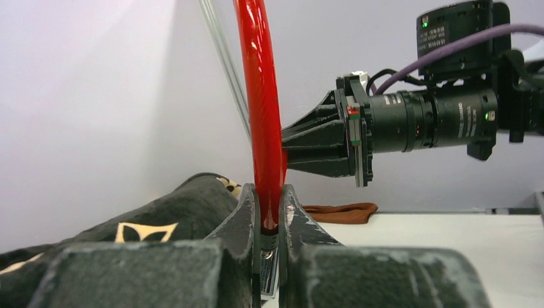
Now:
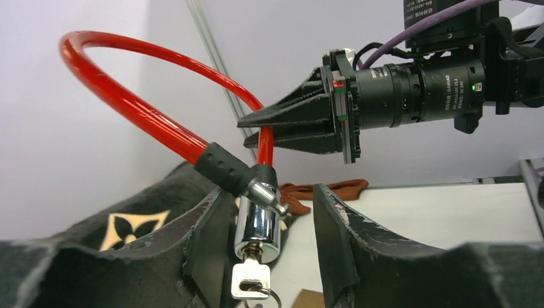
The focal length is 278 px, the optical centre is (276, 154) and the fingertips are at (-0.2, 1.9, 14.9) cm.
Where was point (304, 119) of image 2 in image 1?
[318, 143]
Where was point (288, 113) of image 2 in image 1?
[303, 137]
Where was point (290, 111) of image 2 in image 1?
[305, 136]
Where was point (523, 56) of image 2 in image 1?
[537, 87]
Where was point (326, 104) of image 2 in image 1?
[340, 130]
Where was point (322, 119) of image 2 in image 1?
[336, 144]
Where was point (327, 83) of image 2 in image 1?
[341, 108]
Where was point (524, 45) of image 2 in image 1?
[537, 77]
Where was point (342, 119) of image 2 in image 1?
[356, 144]
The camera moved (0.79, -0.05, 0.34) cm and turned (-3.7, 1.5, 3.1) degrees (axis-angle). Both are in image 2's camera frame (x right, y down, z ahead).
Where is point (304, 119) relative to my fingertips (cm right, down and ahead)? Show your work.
In image 1: (318, 143)
Lens distortion: small
Without the rotation = (318, 143) rotated by (3.7, -1.5, -3.1) degrees = (310, 123)
Parallax in x = 310 - 304 = 6 px, too small to triangulate
Depth by eye ≈ 23.1 cm
Right of the camera = (x - centre x) × depth / focal length = (304 - 276) × 23.1 / 278 = 2.3 cm
Down from the camera = (y - centre y) × depth / focal length = (119 - 154) × 23.1 / 278 = -2.9 cm
From the fingertips = (right, down, depth) - fingertips = (2.3, -2.9, 23.1) - (-0.2, 1.9, 14.9) = (2.5, -4.8, 8.2) cm
Is that point where the fingertips would close? no
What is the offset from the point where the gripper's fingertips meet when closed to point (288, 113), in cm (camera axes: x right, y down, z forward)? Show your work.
In image 1: (303, 137)
Lens distortion: small
Without the rotation = (303, 137) rotated by (3.7, -1.5, -3.1) degrees = (294, 118)
Parallax in x = 294 - 288 = 6 px, too small to triangulate
Depth by eye ≈ 23.1 cm
Right of the camera = (x - centre x) × depth / focal length = (288 - 276) × 23.1 / 278 = 1.0 cm
Down from the camera = (y - centre y) × depth / focal length = (113 - 154) × 23.1 / 278 = -3.4 cm
From the fingertips = (right, down, depth) - fingertips = (1.0, -3.4, 23.1) - (-0.2, 1.9, 14.9) = (1.2, -5.3, 8.2) cm
Is that point where the fingertips would close? no
